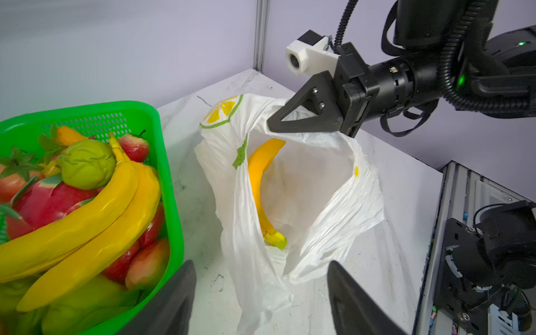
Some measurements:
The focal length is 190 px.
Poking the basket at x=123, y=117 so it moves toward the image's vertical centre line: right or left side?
left
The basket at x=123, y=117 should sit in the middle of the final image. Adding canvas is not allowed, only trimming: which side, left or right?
right
